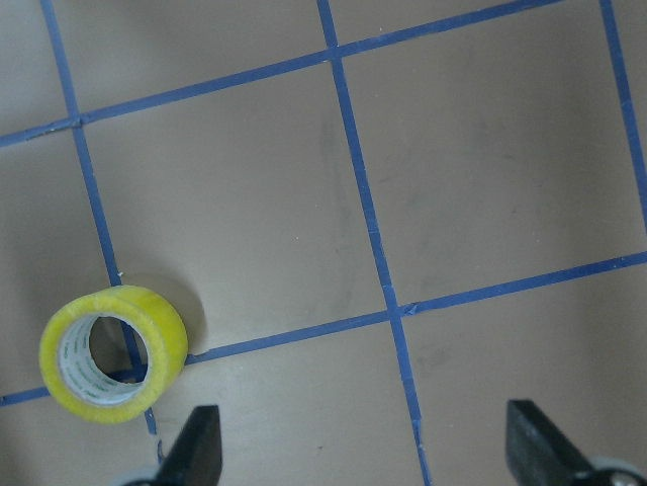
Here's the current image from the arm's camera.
Question: Which of these is closer to the viewer: the point at <172, 326> or the point at <520, 462>?
Answer: The point at <520, 462>

Question: How far is the point at <309, 153> from where the picture was taken?
Answer: About 419 mm

Question: What distance is the point at <71, 336> from the camera at?
Answer: About 406 mm

Question: Taking depth into account, what's the distance between the point at <520, 462> and the point at <71, 336>?
Answer: About 390 mm

Question: From this vantage point, how far off is the point at <559, 460>?
Answer: About 113 mm

